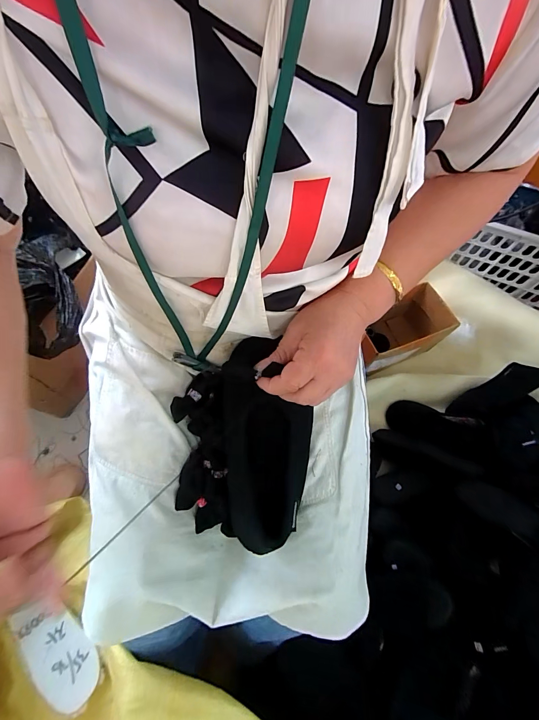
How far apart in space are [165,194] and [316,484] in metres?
0.322

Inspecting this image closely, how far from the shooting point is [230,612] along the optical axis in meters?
0.361

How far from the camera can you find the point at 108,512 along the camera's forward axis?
34.5 cm

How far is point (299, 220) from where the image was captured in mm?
213

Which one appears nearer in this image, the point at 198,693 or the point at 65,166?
the point at 65,166

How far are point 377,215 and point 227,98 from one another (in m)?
0.110

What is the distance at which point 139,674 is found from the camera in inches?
15.77

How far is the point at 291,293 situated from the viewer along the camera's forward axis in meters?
0.293

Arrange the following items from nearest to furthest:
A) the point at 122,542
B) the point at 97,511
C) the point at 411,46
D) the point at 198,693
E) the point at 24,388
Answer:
the point at 411,46, the point at 24,388, the point at 122,542, the point at 97,511, the point at 198,693

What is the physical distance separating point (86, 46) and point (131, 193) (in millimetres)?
64

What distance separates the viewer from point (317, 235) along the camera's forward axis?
8.66 inches

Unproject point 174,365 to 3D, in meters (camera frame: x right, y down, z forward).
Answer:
(-0.116, 0.007, 0.396)

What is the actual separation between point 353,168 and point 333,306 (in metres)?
0.131

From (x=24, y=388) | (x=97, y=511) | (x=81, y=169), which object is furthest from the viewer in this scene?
(x=97, y=511)

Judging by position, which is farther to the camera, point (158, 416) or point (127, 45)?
point (158, 416)

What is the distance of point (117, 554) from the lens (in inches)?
12.67

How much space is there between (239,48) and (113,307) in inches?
12.53

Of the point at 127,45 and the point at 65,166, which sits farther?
the point at 65,166

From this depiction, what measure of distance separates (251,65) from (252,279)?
0.125 metres

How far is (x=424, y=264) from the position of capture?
31.1 cm

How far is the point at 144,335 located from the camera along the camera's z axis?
1.257 feet

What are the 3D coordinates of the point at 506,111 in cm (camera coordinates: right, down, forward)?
(16.5, -17.3, 22.5)

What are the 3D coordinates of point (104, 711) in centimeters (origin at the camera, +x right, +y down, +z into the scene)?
(-23.9, 50.7, 46.6)
